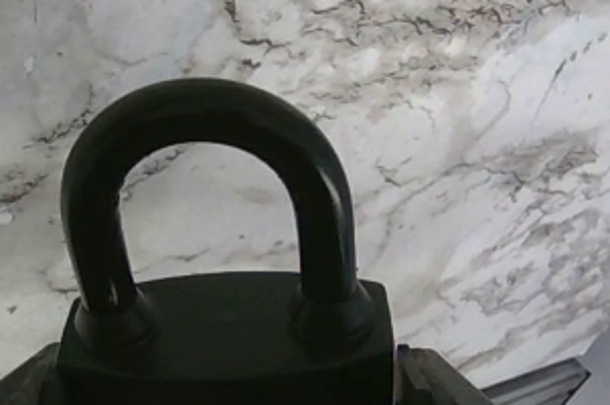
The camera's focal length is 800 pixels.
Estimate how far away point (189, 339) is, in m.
0.12
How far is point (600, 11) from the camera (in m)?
0.31
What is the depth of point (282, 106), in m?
0.10
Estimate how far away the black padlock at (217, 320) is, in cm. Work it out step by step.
Physical size ≈ 5.1 cm
Opposite edges: (68, 325), (388, 315)
Size in pixels = √((388 - 68)² + (325 - 315)²) = 320 px
Depth = focal length · physical size / size in pixels = 800 · 5.1 / 320 = 12.7 cm
